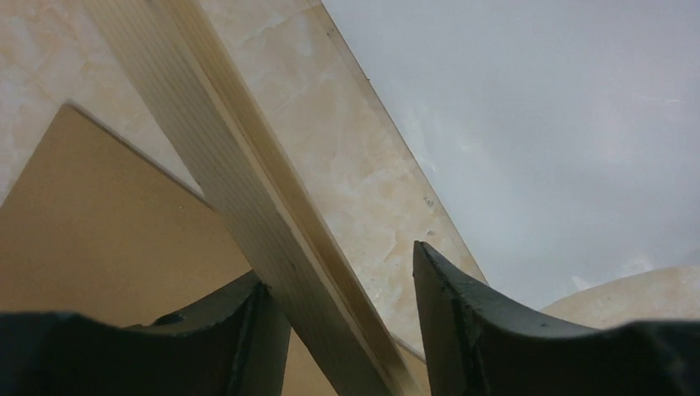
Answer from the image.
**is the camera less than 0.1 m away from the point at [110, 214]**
no

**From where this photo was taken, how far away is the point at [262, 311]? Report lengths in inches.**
3.8 in

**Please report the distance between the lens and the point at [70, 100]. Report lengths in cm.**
23.7 cm

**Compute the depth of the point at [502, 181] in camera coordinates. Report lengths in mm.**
260 mm

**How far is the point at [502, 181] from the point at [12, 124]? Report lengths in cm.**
34.4 cm

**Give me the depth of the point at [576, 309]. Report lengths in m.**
0.299 m

